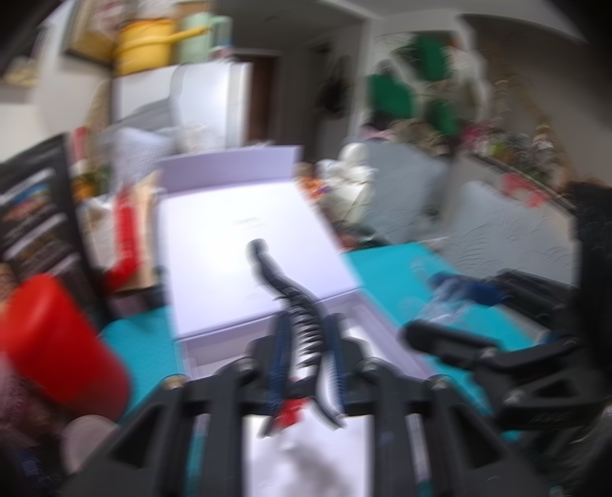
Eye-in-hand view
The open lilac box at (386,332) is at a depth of 25.4 centimetres.
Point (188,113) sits 64.6 centimetres from the camera.
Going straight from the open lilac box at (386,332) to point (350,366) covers 19.8 centimetres.
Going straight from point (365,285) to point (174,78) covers 88.2 centimetres.
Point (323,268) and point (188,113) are 77.6 centimetres apart.
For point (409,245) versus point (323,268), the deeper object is point (409,245).
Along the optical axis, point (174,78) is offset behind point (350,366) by 46.2 centimetres.
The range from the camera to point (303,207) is 34.5 centimetres.
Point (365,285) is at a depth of 36.5 centimetres.
